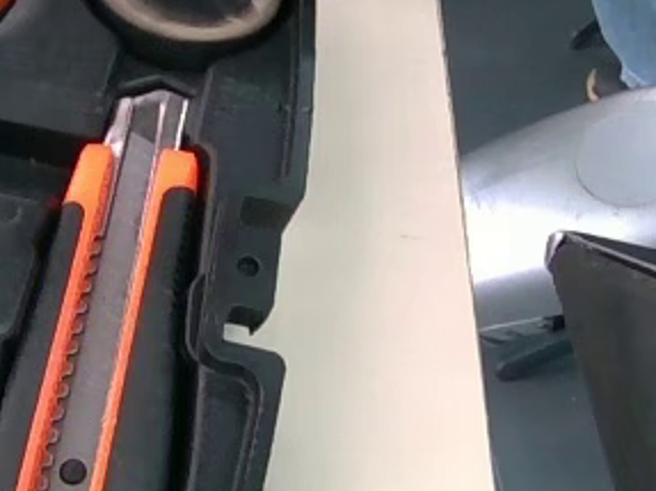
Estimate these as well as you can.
Would point <184, 277> be farther from the viewpoint than point <341, 222>? Reply YES or NO.
Answer: NO.
Farther one, point <341, 62> or point <513, 172>?
Answer: point <513, 172>
how far point <341, 62> from point <232, 300>
[cm]
Answer: 10.5
Looking at this photo, what's the depth of point <362, 133>? [cm]
Answer: 25.2
Please estimate how far point <94, 99> lies from point <362, 133>. [cm]
Answer: 7.7
what depth is point <232, 300> at
[cm]
Answer: 18.5
Find the distance between point <94, 99> and the camera. [cm]
Answer: 21.1
